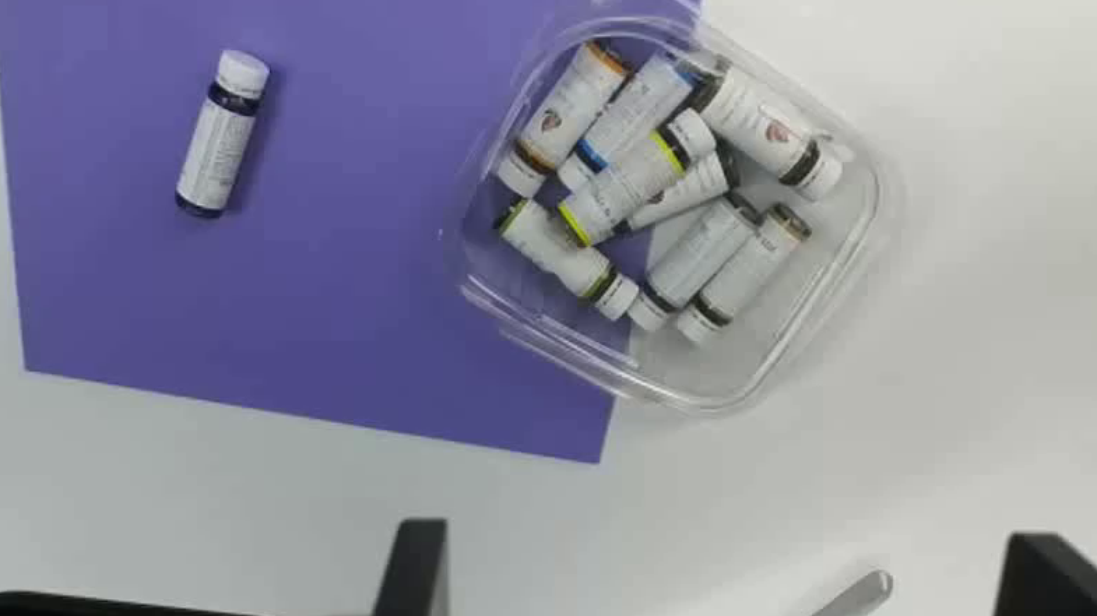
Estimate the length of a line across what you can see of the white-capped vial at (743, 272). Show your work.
Actual span ≈ 8.0 cm
Opposite edges: (686, 337), (795, 215)
Span in the image = √((795 - 686)² + (337 - 215)²) = 164 px
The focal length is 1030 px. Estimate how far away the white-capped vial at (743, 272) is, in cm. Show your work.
Depth = focal length × actual span / span in the image = 1030 × 8.0 / 164 = 50.2 cm
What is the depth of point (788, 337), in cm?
53.5
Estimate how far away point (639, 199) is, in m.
0.477
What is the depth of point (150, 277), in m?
0.548
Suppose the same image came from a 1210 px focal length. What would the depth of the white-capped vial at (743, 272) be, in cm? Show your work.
Depth = focal length × actual span / span in the image = 1210 × 8.0 / 164 = 59.0 cm
